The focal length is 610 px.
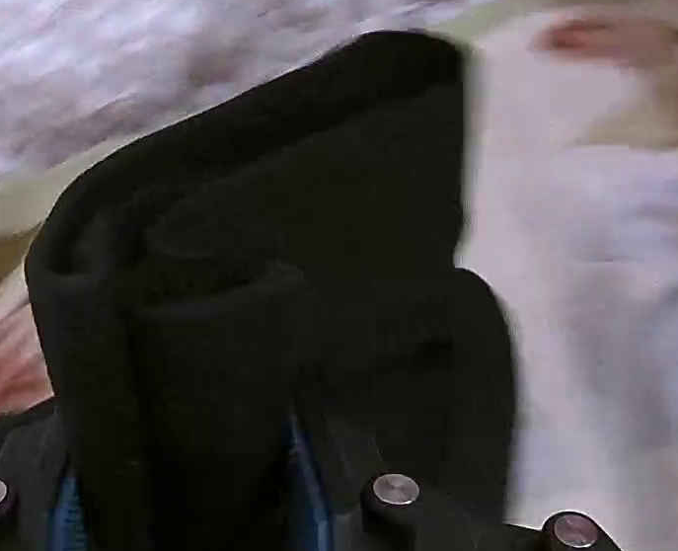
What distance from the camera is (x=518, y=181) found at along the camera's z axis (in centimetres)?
30.3

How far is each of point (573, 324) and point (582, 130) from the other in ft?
0.341

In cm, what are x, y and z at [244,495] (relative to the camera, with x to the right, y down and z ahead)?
(-1.4, 3.7, 9.6)

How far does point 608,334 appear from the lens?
244 millimetres

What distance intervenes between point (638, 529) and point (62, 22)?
0.514 meters

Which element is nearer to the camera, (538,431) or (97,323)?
(97,323)

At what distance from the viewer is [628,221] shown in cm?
25.2

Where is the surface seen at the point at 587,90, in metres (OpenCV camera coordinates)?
(0.144, -0.097, 0.309)

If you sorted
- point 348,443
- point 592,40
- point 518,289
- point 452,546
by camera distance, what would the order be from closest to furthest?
point 452,546 → point 348,443 → point 518,289 → point 592,40

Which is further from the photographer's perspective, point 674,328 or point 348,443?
point 674,328

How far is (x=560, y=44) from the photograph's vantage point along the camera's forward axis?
334mm

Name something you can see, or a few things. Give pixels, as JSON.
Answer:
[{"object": "pants", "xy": [266, 273]}]

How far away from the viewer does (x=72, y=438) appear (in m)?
0.082

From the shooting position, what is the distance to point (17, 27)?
431 mm

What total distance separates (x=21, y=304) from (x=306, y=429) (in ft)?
1.162

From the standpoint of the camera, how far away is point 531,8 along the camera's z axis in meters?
0.370

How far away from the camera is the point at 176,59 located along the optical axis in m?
0.449

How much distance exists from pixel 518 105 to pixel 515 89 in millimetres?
14
